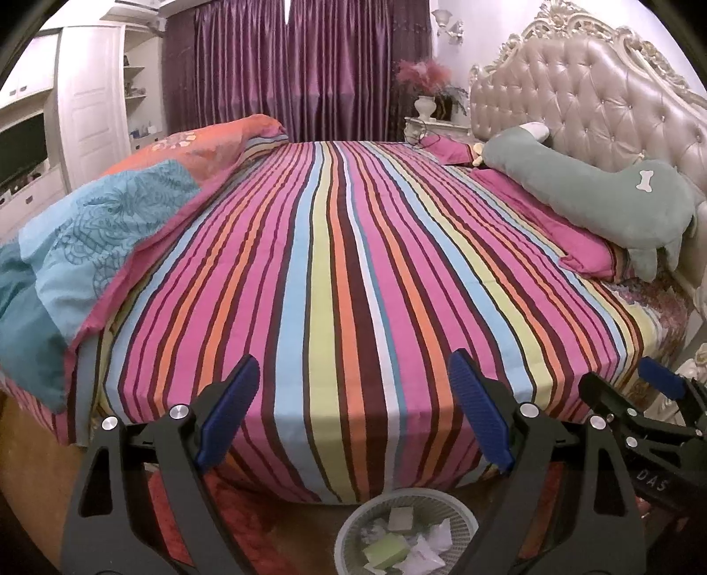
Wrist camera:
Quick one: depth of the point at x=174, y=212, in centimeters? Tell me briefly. The camera is 51.2 centimetres from the point at x=174, y=212.
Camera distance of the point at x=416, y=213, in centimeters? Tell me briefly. Approximately 60.5 centimetres.
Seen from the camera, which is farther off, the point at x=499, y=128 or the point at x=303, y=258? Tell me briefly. That's the point at x=499, y=128.
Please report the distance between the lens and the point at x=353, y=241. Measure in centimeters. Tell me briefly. The point at x=353, y=241 sits about 49.7 centimetres away.
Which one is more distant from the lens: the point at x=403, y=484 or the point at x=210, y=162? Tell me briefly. The point at x=210, y=162 is further.
